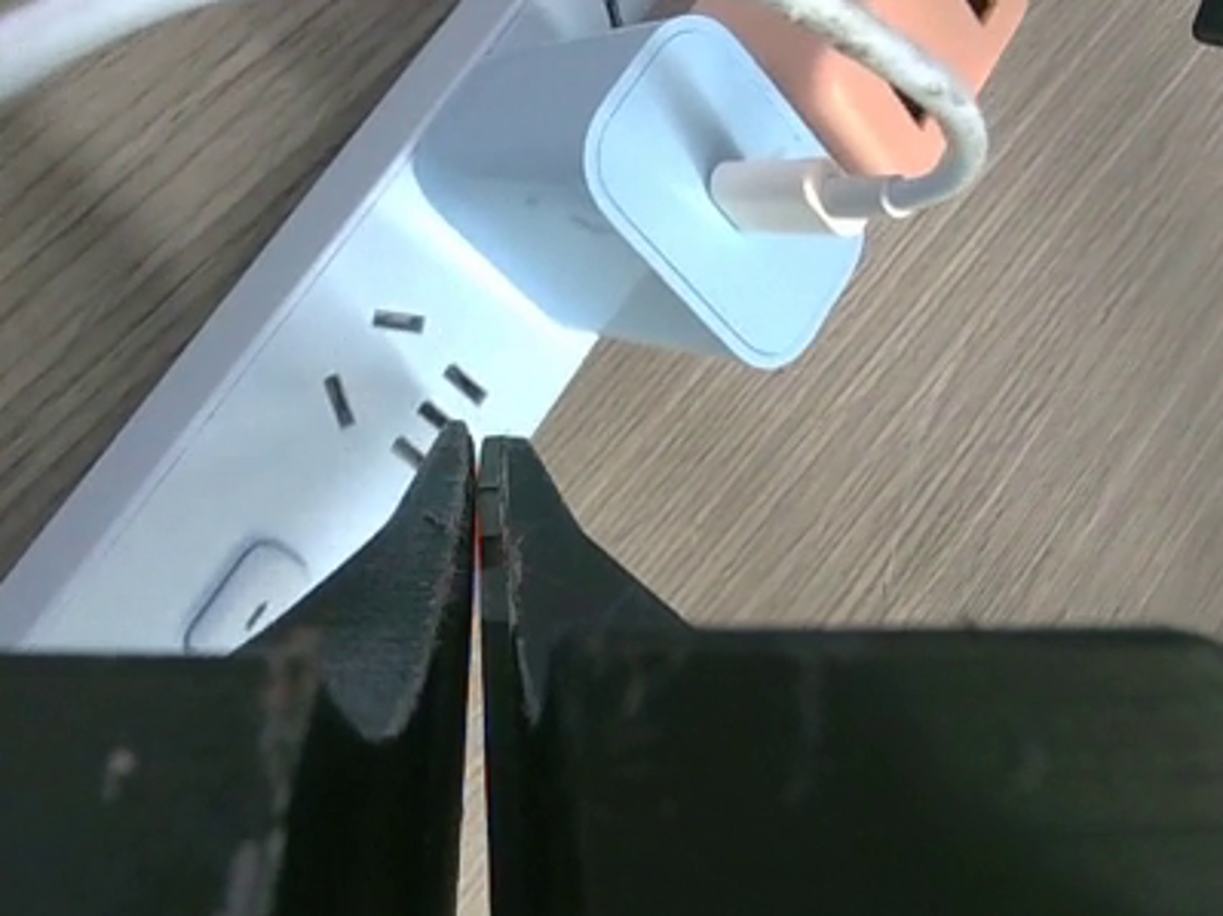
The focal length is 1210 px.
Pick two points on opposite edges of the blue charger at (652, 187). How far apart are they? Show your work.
Actual span ≈ 5.3 cm
Edge pixels: (510, 53), (813, 339)
Apparent span = √((813 - 510)² + (339 - 53)²) = 417 px
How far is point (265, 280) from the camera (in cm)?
16.9
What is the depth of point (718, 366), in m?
0.235
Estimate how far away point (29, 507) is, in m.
0.170
